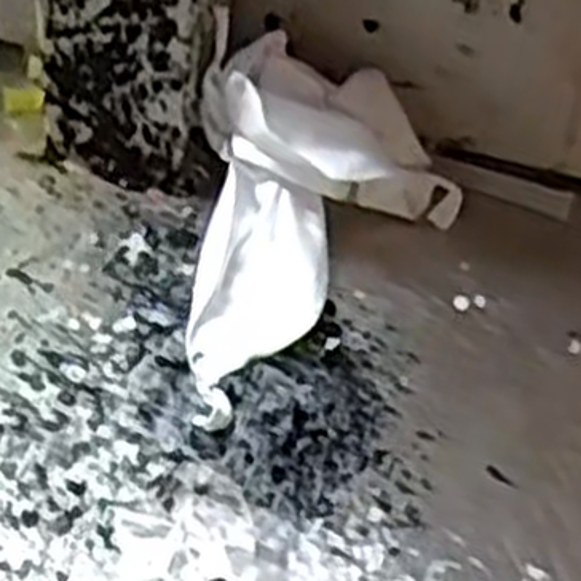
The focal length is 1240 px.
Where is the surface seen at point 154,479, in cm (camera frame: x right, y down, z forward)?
(-3.0, 4.2, 27.4)

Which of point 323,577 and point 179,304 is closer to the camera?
point 323,577

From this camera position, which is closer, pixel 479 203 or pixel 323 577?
pixel 323 577

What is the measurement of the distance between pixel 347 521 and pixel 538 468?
0.048 meters

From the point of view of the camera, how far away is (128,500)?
0.271 metres

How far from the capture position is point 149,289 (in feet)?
1.026

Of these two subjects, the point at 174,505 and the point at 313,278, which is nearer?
the point at 174,505

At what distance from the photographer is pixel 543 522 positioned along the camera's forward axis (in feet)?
0.909

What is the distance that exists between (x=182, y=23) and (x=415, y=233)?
84 mm

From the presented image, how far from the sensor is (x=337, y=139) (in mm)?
314

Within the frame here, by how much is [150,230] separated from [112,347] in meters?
0.041

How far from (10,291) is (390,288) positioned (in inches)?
3.77

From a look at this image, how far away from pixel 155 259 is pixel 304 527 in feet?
0.284

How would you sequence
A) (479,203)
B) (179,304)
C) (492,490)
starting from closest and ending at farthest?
(492,490), (179,304), (479,203)

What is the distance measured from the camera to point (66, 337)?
11.80 inches

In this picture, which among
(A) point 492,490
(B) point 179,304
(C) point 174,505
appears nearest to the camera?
(C) point 174,505

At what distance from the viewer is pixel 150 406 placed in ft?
0.925

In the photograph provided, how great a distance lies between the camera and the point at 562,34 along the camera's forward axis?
322 mm

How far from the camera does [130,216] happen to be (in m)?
0.329

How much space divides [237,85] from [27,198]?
6.5cm

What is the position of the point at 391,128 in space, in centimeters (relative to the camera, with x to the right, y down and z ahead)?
(2.6, -4.2, 32.5)

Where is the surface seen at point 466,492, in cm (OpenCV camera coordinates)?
(4.0, 4.6, 28.1)

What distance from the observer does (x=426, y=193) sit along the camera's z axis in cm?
33.3
